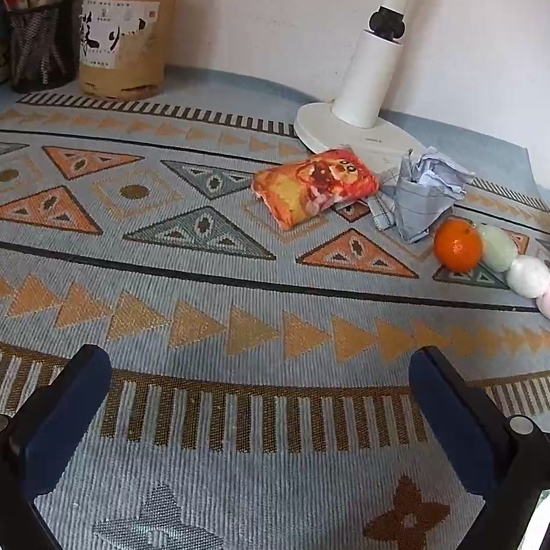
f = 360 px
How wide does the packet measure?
The packet is roughly 0.037 meters across.
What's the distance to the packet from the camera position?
The packet has a depth from the camera of 0.225 meters.
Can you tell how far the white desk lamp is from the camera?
The camera is separated from the white desk lamp by 0.323 meters.
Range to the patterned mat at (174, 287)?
The camera depth at the patterned mat is 0.172 meters.
